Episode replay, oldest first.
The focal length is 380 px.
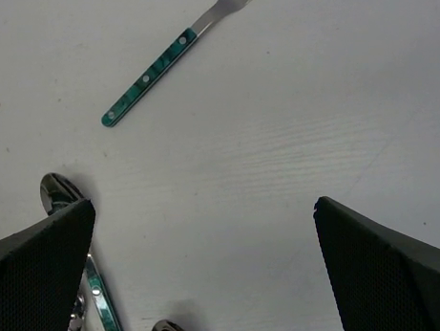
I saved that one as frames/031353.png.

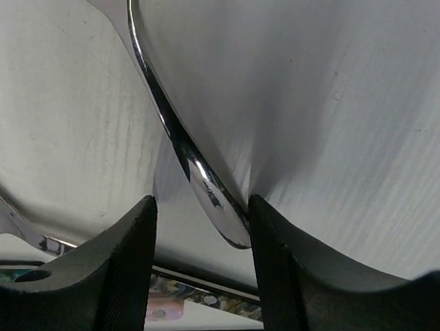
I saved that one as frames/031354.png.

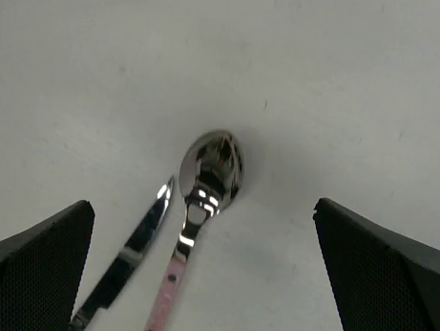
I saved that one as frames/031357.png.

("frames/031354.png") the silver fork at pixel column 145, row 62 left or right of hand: left
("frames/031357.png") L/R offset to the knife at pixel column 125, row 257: left 5.8 centimeters
